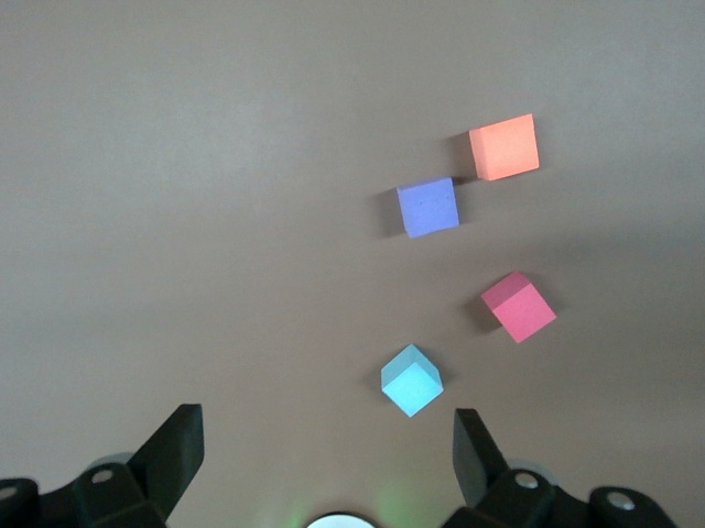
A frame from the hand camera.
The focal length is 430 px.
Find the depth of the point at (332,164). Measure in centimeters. 56.1 cm.
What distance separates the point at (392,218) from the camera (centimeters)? 57.7 cm.
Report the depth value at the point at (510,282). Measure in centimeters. 57.4 cm.
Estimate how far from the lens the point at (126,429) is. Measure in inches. 26.6 in.
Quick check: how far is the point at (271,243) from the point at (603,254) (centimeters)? 45.5 cm.
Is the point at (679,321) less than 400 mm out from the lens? No.
